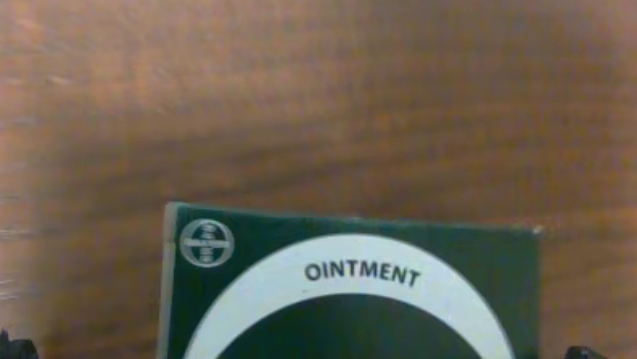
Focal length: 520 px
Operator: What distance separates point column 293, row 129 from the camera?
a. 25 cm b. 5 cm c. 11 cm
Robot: c. 11 cm
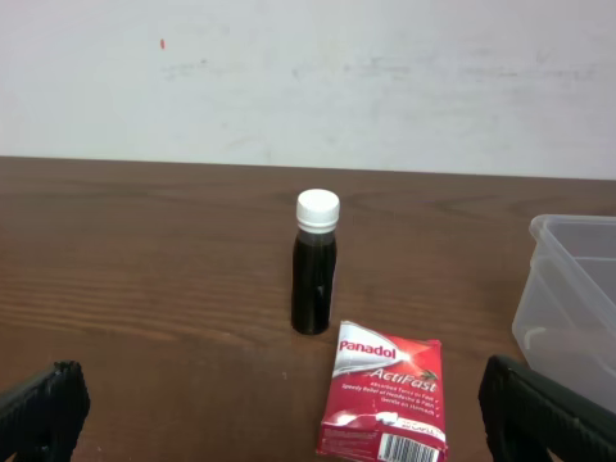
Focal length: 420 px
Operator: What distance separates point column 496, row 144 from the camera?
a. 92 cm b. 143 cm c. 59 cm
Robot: c. 59 cm
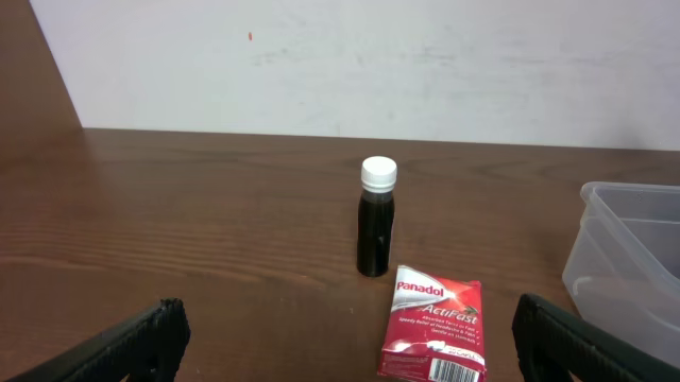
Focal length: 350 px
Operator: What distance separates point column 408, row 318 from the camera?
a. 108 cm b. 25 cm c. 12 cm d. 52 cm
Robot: b. 25 cm
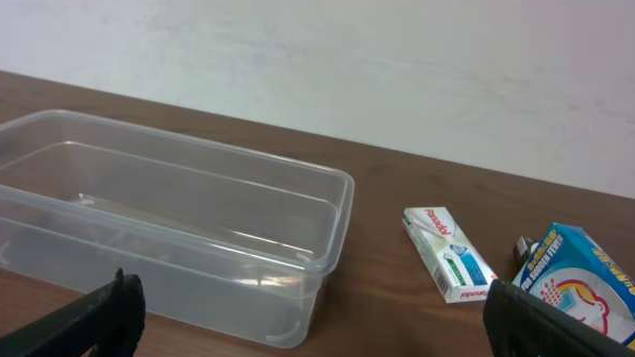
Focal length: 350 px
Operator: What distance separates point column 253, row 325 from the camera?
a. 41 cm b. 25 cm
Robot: b. 25 cm
